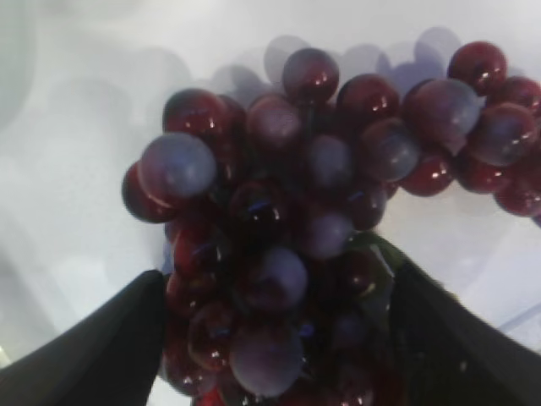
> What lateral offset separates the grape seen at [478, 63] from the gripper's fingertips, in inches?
2.5 inches to the right
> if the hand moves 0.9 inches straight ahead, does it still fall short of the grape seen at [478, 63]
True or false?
true
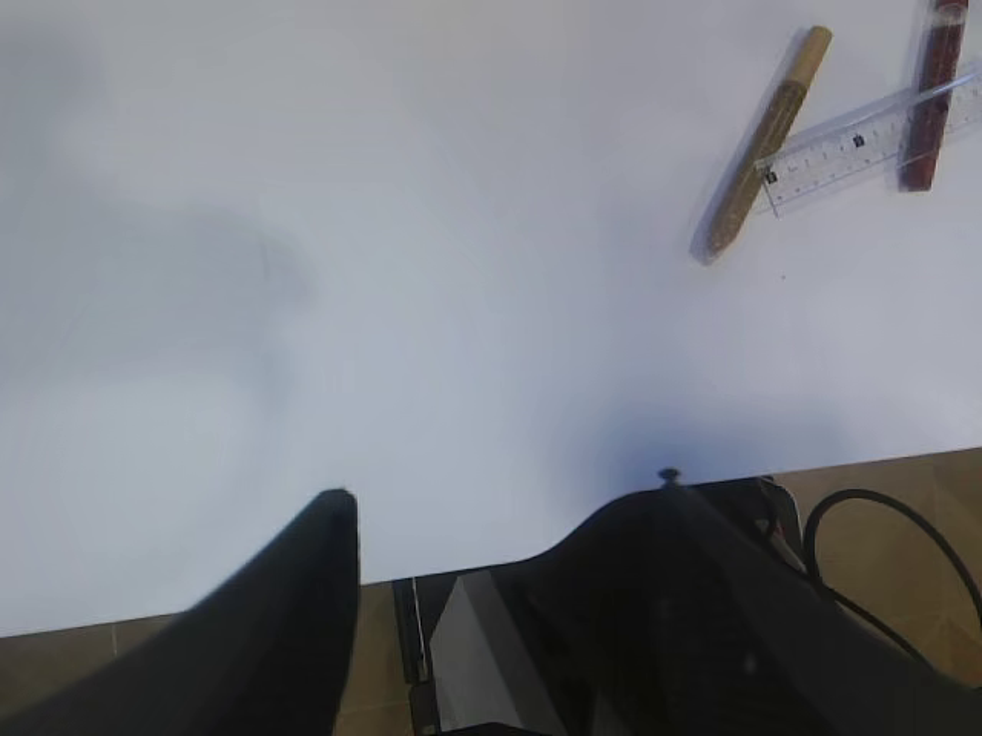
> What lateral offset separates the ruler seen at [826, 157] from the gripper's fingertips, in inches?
6.5 inches to the right
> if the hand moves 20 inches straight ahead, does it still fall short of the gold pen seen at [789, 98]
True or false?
false
